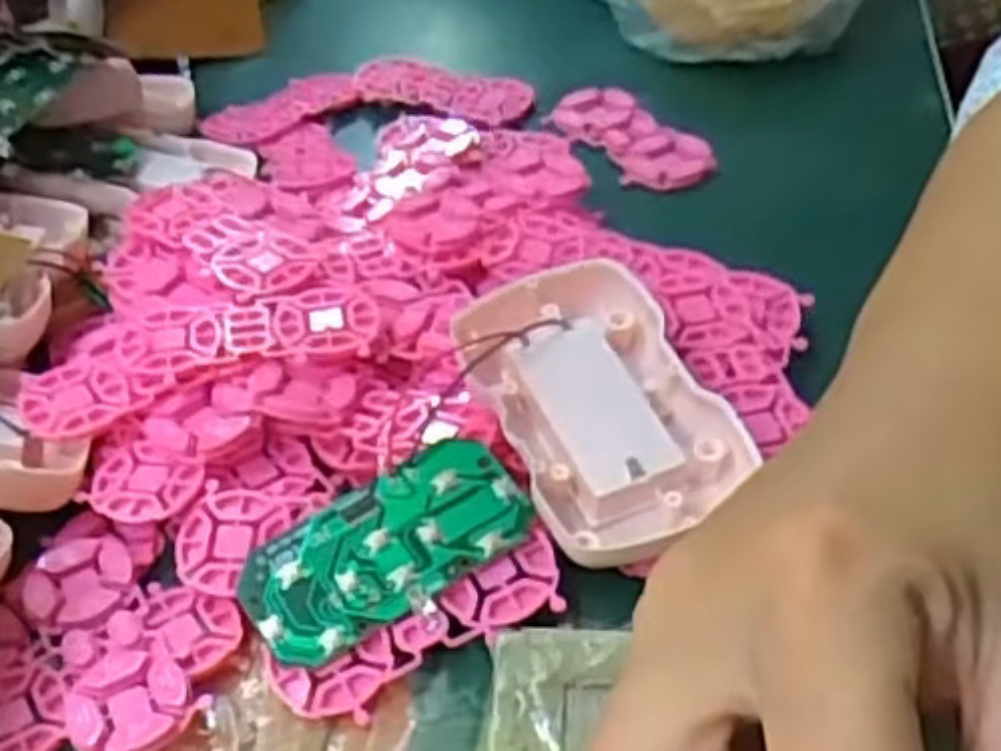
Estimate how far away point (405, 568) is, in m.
0.30
